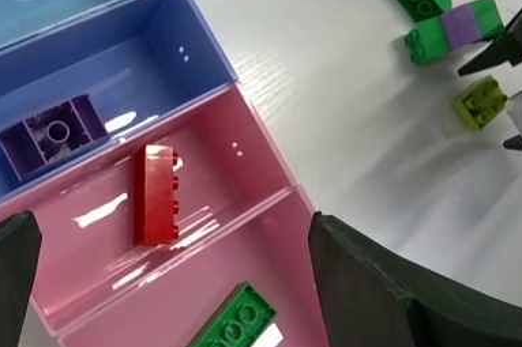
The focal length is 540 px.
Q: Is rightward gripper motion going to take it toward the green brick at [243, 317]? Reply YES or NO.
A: YES
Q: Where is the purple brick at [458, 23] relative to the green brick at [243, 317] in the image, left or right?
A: right
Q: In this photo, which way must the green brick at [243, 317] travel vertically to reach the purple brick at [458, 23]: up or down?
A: up
